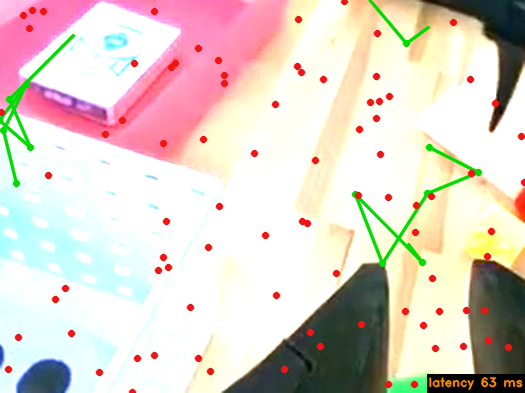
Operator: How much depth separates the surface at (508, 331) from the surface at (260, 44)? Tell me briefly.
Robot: Something like 422mm.
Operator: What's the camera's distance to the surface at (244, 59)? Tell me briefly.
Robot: Approximately 489mm.
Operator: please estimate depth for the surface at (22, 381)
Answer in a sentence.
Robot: The depth is 247mm.
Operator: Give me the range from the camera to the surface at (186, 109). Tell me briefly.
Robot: Roughly 424mm.
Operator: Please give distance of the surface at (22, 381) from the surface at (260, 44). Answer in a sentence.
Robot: It comes to 325mm.
